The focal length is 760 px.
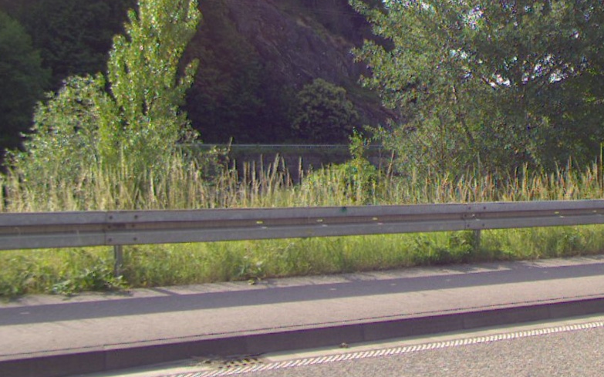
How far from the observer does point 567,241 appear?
9.32 m

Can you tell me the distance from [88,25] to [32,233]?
7610cm

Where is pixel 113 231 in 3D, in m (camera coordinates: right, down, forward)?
(-1.72, 0.38, 7.28)

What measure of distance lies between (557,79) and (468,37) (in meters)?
4.01

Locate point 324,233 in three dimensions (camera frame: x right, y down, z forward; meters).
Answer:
(0.26, 0.45, 8.11)

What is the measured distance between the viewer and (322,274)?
7313 mm

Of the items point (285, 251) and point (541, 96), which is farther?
point (541, 96)

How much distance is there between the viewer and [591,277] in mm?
7560

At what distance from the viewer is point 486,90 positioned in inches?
1087

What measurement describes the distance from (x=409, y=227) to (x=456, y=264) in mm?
808

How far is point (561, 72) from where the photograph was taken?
26367 millimetres

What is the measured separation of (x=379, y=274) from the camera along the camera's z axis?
7338 mm

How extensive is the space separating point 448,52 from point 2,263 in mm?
21784

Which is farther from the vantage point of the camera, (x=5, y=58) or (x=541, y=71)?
(x=5, y=58)

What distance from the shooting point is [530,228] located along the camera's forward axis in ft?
31.2

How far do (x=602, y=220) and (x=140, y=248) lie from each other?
19.6ft

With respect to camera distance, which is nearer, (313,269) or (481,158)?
(313,269)

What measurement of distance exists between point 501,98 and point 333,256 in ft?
67.3

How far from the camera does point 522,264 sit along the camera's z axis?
7998mm

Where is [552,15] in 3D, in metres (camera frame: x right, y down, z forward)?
(8.20, -5.44, 23.87)

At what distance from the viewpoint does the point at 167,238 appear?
7.67 metres

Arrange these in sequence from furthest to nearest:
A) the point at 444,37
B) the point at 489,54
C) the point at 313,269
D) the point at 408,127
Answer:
the point at 489,54 → the point at 408,127 → the point at 444,37 → the point at 313,269

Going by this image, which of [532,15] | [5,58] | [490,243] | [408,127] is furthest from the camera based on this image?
[5,58]
